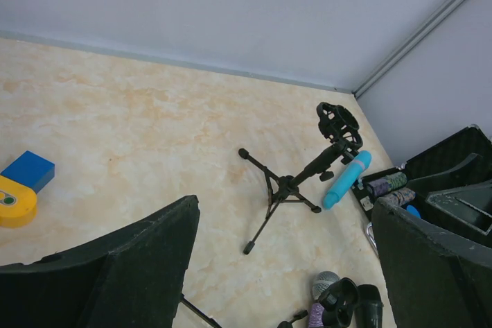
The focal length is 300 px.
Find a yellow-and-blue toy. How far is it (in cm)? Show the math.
Pixel: (12, 187)
Edge pixels: (19, 157), (19, 226)
Size in pixels = 226 − 157 = 69 px
Actual size ≈ 7.7 cm
Depth = focal length × actual size ÷ size in pixels = 300 × 7.7 ÷ 69 = 33.5 cm
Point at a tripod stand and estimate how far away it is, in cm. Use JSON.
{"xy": [337, 124], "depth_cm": 47.8}
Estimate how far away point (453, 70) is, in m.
0.81
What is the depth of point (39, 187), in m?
0.35
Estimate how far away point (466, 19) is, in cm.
77.2
